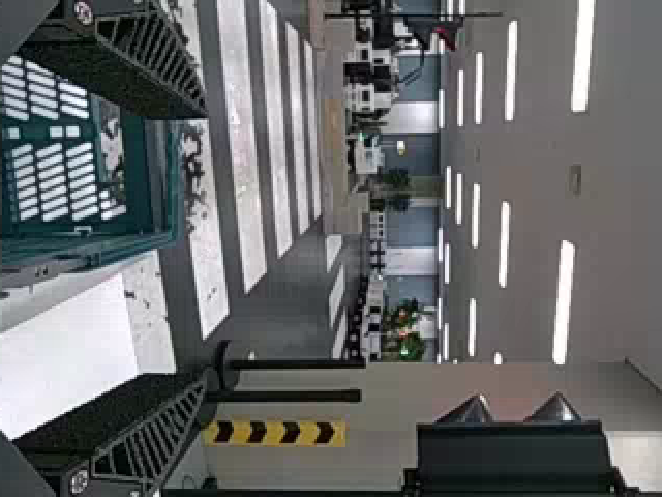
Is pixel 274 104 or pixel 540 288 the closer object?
pixel 274 104

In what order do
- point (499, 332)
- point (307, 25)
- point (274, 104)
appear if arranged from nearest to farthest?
1. point (274, 104)
2. point (307, 25)
3. point (499, 332)

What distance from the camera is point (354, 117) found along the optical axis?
945.4cm

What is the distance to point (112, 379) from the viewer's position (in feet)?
1.913

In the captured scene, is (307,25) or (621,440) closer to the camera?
(621,440)

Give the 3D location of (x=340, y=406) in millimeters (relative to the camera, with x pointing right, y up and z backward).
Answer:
(61, -940, -2670)

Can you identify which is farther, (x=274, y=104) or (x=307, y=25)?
(x=307, y=25)

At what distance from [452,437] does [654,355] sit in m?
1.782

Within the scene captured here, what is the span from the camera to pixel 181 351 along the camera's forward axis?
7.633 ft

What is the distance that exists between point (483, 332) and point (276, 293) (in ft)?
16.134

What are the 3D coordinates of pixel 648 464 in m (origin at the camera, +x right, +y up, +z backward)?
(1.691, -1.157, -2.223)

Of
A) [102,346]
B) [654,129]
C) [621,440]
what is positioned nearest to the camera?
[102,346]

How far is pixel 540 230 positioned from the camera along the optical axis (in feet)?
15.311

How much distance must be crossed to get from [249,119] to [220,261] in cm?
117.7

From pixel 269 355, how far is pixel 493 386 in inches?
73.95

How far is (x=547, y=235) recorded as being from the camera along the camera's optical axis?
447.2 cm

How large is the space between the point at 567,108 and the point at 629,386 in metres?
2.494

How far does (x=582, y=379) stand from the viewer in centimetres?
272.5

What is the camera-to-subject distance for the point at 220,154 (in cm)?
283.4

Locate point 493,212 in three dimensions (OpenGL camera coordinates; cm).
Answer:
(256.6, 57.3, -686.9)

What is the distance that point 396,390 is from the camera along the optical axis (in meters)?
2.809

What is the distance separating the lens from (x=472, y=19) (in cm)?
810.5

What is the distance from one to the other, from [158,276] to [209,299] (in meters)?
0.581
